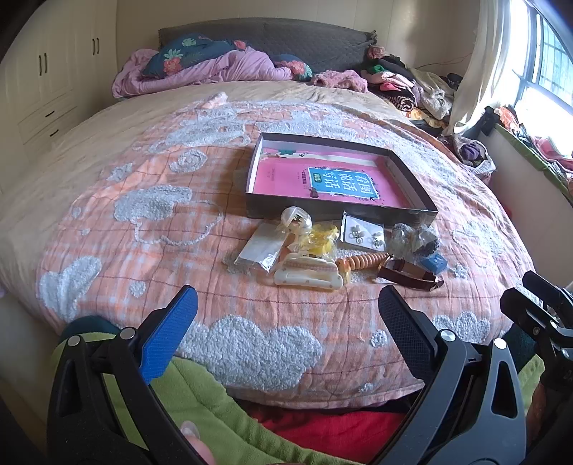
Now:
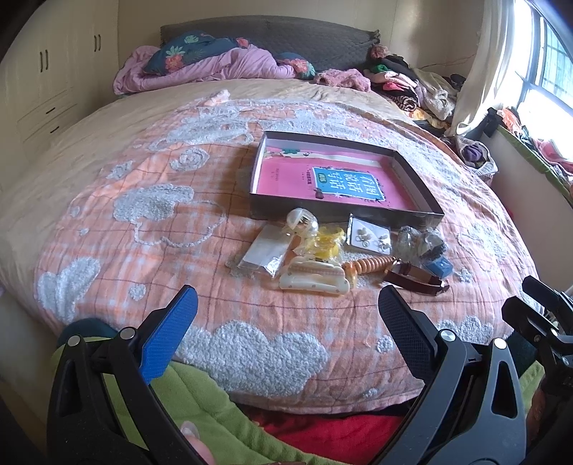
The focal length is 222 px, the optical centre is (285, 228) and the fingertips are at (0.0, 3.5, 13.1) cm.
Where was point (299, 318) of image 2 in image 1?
[293, 312]
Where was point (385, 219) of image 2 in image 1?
[379, 216]
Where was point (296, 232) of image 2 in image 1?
[291, 230]
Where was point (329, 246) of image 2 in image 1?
[322, 243]
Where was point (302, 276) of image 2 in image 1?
[296, 271]
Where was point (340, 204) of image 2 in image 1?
[334, 202]
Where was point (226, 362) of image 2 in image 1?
[223, 356]
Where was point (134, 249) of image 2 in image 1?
[134, 248]
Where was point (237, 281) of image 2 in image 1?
[234, 277]
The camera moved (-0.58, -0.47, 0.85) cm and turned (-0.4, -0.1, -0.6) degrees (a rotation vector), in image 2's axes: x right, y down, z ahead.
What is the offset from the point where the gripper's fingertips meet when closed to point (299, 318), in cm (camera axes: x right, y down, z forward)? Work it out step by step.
Same point in image 1: (293, 312)
Lens distortion: small
With the camera's turn undone = (293, 312) rotated by (0.4, 0.1, 0.6) degrees = (292, 310)
Disparity in y = 310 − 318 = -8 px, too small to triangulate
Depth by eye ≈ 20.9 cm
Right of the camera ≈ 1.3 cm
Down from the camera ≈ 9.0 cm
From the fingertips = (right, down, depth) − fingertips = (1.3, 9.0, 20.9) − (0.0, 3.5, 13.1) = (1.3, 5.5, 7.8) cm
Between the fingers? no
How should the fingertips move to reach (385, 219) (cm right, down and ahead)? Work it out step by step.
Same point in image 1: (379, 216)
Lens distortion: small
With the camera's turn undone = (379, 216) rotated by (0.4, 0.1, 0.6) degrees = (380, 215)
Disparity in x = 380 − 385 = -5 px, too small to triangulate
Depth by eye ≈ 28.7 cm
Right of the camera ≈ 14.0 cm
Down from the camera ≈ -1.3 cm
From the fingertips = (right, down, depth) − fingertips = (14.0, -1.3, 28.7) − (0.0, 3.5, 13.1) = (14.0, -4.8, 15.6) cm
Between the fingers? no
